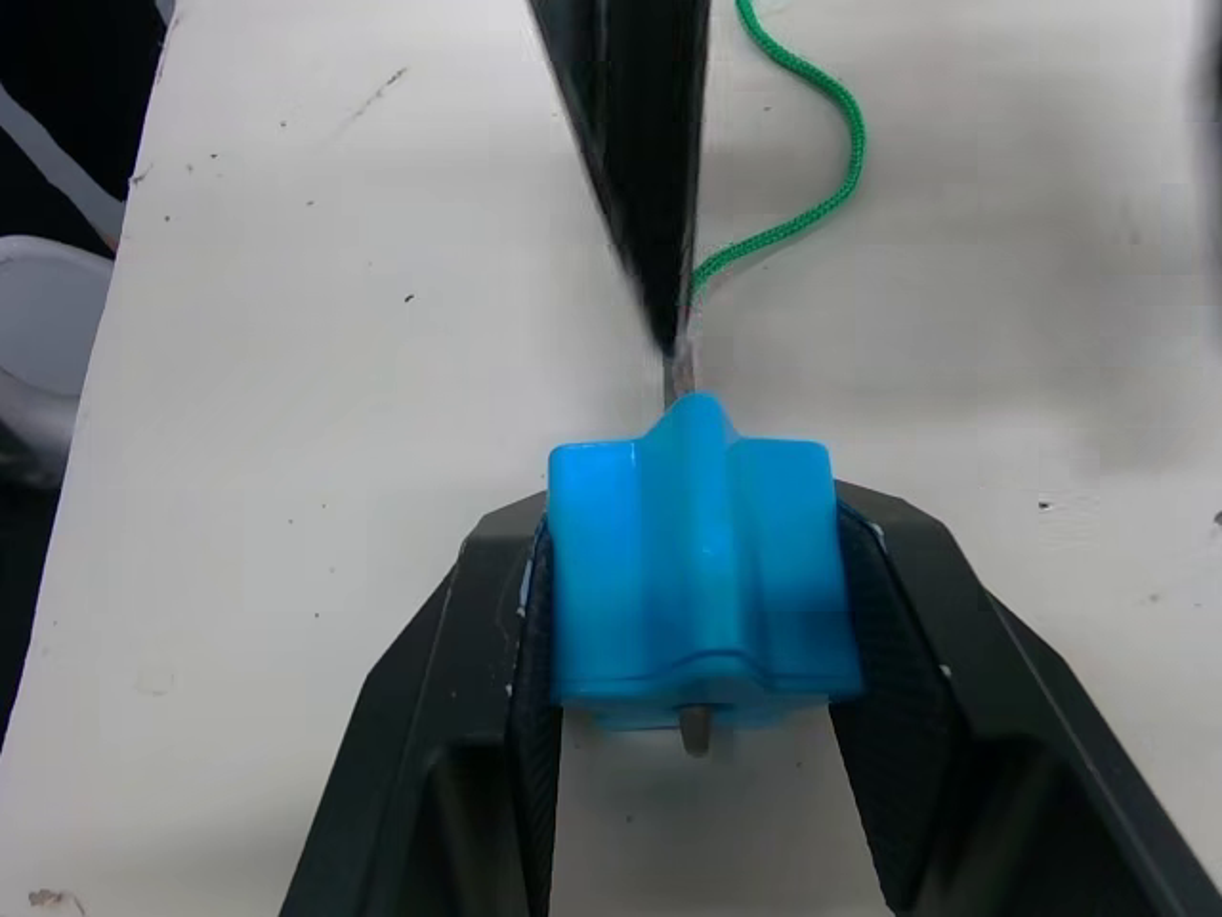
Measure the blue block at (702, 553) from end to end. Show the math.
Real span: about 3.1 cm
Edge pixels: (697, 394), (708, 703)
Span in the image = sqrt((708 - 697)^2 + (703 - 394)^2) = 309 px
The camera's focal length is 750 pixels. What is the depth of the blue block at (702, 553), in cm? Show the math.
Depth = focal length * real span / span in the image = 750 * 3.1 / 309 = 7.5 cm
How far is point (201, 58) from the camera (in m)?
0.148
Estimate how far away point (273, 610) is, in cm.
10.0
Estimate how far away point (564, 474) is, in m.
0.084
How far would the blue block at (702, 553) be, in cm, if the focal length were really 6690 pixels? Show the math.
Depth = focal length * real span / span in the image = 6690 * 3.1 / 309 = 67.1 cm
